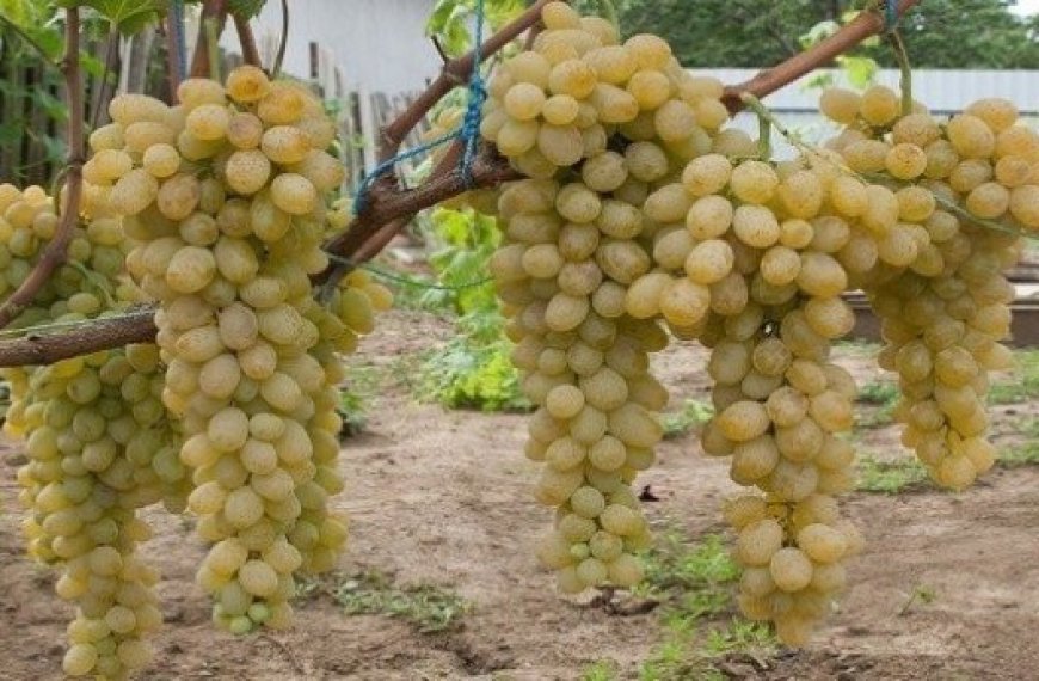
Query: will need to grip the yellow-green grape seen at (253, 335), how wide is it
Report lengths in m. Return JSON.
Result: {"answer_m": 0.13}
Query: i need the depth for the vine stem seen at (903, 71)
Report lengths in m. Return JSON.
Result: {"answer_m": 1.31}
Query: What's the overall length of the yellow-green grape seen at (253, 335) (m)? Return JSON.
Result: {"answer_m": 0.31}
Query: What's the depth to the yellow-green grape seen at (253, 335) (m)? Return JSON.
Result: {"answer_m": 1.27}
